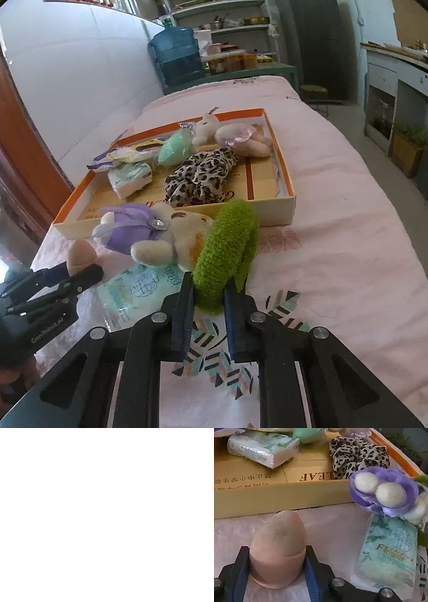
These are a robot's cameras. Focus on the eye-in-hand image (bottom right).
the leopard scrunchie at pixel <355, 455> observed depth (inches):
7.7
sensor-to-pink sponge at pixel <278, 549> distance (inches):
3.7
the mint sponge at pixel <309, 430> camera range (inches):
8.3
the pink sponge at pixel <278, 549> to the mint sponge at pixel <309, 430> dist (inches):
7.1
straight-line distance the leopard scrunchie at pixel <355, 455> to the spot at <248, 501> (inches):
5.4
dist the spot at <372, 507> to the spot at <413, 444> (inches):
63.6
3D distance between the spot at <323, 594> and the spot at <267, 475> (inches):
5.6
